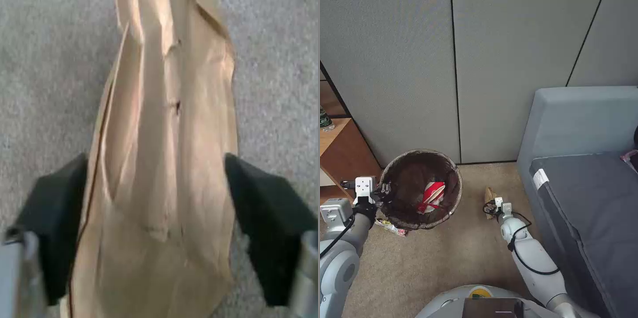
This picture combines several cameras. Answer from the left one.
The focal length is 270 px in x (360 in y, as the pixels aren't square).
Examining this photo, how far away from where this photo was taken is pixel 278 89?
7.47 inches

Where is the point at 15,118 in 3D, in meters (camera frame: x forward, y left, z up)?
(0.180, 0.099, 0.021)

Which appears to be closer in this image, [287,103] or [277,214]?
[277,214]

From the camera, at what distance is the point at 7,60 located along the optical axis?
0.197 meters

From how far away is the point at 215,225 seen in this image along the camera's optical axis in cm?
14.6

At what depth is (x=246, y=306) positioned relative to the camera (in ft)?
0.473

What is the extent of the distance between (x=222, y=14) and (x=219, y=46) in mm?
46

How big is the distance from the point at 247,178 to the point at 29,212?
0.259ft

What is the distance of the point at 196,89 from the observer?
0.160 m

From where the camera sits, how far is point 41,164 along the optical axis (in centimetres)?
16.9

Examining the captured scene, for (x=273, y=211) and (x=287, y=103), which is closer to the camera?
(x=273, y=211)

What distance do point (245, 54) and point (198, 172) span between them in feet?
0.285

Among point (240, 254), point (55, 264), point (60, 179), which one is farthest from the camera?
point (240, 254)

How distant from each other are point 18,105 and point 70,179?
0.112 meters

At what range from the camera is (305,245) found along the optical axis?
7.9cm

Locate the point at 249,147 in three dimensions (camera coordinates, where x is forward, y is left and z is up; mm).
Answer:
(174, -54, 5)

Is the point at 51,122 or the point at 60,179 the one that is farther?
the point at 51,122

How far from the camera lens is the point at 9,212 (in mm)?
158

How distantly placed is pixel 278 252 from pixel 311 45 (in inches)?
6.19

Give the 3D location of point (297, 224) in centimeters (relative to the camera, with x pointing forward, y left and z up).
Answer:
(8.5, -4.1, -1.5)

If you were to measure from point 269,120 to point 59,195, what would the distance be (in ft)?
0.460

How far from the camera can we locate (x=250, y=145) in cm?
17.4

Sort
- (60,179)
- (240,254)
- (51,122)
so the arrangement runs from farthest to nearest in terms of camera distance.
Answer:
(51,122)
(240,254)
(60,179)
